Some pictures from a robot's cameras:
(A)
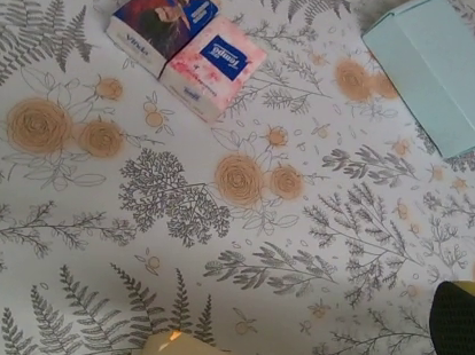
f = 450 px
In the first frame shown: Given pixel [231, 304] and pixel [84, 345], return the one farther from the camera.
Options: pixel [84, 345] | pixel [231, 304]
pixel [231, 304]
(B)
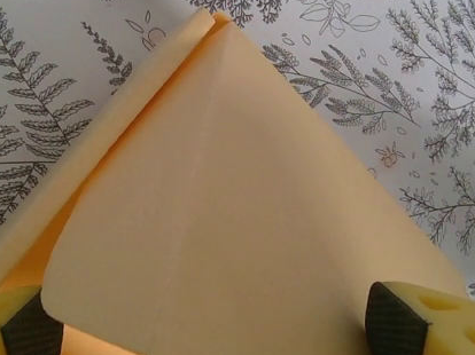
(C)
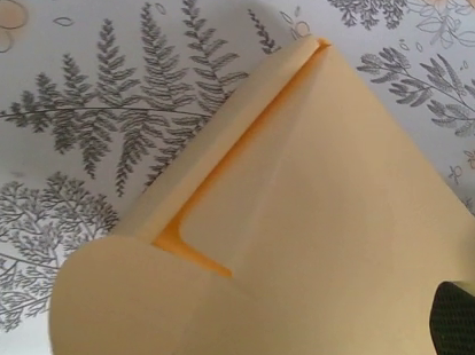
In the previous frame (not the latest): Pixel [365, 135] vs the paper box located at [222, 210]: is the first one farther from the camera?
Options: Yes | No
Yes
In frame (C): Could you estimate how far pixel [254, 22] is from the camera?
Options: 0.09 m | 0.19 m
0.19 m
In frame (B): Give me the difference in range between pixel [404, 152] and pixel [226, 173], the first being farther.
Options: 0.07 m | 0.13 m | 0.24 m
0.13 m
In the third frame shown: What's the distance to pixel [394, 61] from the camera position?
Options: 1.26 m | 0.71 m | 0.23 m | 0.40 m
0.23 m
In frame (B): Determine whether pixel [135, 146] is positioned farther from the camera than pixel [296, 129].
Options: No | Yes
No
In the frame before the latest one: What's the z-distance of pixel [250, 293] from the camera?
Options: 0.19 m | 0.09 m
0.09 m
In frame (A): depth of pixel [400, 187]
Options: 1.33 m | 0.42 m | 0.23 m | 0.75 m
0.42 m
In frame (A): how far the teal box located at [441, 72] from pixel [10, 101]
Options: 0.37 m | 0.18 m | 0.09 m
0.37 m
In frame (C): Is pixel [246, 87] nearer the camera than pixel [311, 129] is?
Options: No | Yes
No
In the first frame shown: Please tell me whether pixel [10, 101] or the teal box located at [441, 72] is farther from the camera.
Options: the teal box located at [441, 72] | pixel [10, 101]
the teal box located at [441, 72]
